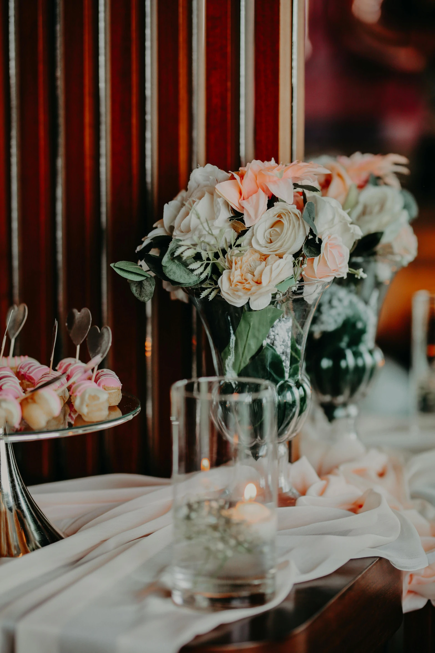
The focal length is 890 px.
the heart-shaped cake topper @ (78,324) vs the clear drinking glass @ (223,492) depth delta	24.9 cm
the blurred vase @ (269,356) z distance from camera	98.9 cm
the spot at pixel (191,18) camera range	114.4 cm
further back: the spot at pixel (139,462) or the pink frosted pastry @ (40,407)	the spot at pixel (139,462)
the spot at pixel (430,492) depth from viewpoint	116.5 cm
the spot at pixel (193,131) camera distance	116.4 cm
